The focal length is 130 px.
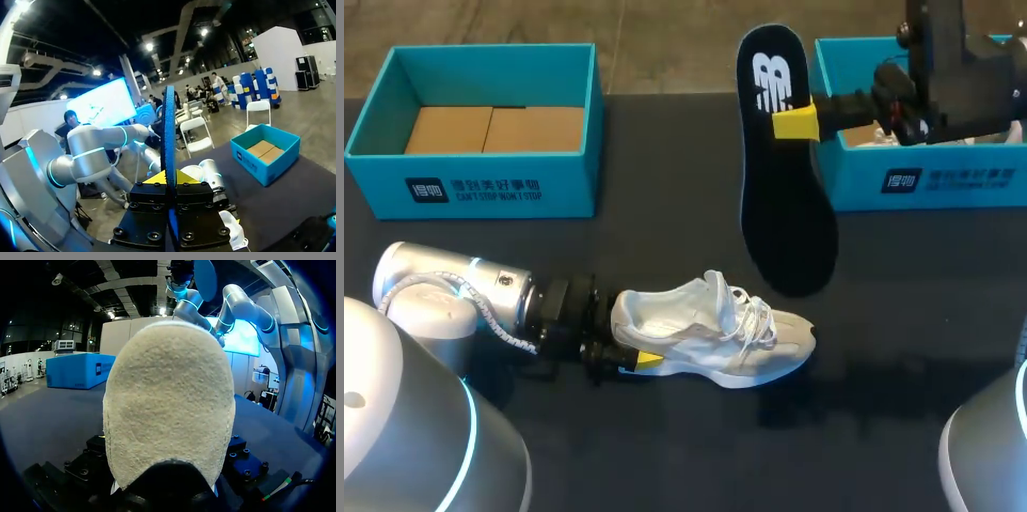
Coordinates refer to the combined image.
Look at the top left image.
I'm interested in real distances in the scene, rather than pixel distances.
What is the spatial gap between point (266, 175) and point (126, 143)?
0.672m

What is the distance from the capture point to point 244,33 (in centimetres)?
431.3

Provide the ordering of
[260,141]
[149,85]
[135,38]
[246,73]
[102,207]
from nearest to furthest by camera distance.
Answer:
[260,141] < [102,207] < [246,73] < [135,38] < [149,85]

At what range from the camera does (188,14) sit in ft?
11.910

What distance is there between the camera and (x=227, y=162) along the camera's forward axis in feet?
2.495

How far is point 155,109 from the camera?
138.17 inches

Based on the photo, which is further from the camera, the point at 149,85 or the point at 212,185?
the point at 149,85

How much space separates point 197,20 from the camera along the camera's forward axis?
406.2cm

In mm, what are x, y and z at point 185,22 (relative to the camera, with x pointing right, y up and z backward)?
(707, 4443, -4087)

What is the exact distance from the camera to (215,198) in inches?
15.50

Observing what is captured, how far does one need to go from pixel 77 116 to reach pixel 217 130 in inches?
125.39

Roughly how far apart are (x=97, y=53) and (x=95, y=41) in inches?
29.23

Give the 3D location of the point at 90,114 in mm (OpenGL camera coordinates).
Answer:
(-1171, 161, -1650)

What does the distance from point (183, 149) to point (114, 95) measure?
2.045 meters

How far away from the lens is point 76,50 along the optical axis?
10.574 ft

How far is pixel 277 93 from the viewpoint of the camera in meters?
2.554

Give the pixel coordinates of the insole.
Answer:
[169, 131]

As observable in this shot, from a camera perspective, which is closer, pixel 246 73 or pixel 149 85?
pixel 246 73
